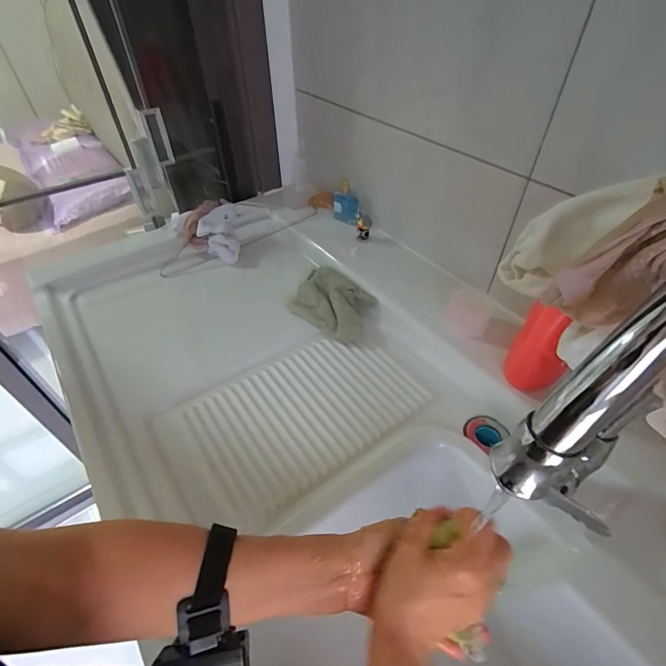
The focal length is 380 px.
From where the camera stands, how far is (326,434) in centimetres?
53.3

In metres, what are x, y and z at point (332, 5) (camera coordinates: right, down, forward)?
(-0.001, -0.745, 0.866)

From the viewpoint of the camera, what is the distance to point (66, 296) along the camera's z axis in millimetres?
688

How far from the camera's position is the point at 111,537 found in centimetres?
28.0

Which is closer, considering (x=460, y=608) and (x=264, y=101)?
(x=460, y=608)

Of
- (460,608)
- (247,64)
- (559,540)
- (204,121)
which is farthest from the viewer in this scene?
(204,121)

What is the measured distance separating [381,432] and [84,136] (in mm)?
2405

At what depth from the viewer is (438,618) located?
274 mm

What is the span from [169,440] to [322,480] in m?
0.22

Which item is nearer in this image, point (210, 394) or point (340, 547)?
point (340, 547)

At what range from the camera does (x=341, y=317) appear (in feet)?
2.18

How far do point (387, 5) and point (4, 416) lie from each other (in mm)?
2234

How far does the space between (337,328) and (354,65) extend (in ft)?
2.84

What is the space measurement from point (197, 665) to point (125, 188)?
180.1cm

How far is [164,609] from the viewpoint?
274mm

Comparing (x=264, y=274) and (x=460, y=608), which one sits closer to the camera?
(x=460, y=608)

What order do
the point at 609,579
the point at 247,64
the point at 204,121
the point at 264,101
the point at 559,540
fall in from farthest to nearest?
1. the point at 204,121
2. the point at 264,101
3. the point at 247,64
4. the point at 559,540
5. the point at 609,579

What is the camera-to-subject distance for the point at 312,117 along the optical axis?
32.54 inches

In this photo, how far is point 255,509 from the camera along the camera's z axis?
0.46m

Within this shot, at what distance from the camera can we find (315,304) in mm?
696

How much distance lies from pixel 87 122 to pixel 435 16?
6.668 feet

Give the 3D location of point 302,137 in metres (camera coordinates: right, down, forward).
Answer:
(-0.069, -0.450, 0.875)

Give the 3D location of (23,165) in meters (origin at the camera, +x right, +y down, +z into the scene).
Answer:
(-1.643, -0.889, 2.021)
